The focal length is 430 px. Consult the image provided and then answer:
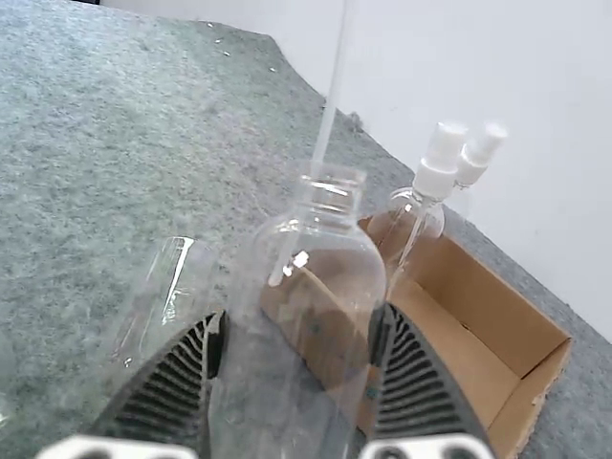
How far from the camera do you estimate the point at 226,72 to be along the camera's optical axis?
56.1 centimetres

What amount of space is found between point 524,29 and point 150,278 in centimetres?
42.2

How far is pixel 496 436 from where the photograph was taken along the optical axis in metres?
0.250

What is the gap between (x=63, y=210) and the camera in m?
0.279

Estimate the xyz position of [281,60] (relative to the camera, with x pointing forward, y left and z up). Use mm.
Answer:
(681, 53, 267)

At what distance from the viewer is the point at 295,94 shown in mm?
601

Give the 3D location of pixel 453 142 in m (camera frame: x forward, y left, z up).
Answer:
(0.242, -0.078, 0.049)

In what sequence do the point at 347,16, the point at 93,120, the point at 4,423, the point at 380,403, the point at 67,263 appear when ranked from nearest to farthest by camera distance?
the point at 380,403, the point at 4,423, the point at 67,263, the point at 93,120, the point at 347,16

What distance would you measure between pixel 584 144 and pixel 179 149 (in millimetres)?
380

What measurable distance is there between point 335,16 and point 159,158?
369 mm

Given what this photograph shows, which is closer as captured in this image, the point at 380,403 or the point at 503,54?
the point at 380,403

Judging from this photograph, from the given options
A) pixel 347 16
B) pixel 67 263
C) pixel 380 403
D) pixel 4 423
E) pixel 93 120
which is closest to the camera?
pixel 380 403

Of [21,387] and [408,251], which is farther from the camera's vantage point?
[408,251]

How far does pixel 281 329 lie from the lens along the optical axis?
0.135 m

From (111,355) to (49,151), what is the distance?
7.04 inches

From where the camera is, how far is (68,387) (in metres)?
0.201

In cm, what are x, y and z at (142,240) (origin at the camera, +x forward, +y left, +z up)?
(28.8, 11.5, -0.7)

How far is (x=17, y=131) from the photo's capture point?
0.319m

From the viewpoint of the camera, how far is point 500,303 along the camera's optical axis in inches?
12.92

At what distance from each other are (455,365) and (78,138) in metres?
0.337

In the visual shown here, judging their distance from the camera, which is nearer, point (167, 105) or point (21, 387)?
point (21, 387)

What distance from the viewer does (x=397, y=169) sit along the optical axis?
542mm

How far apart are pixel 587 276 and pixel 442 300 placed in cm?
18.0
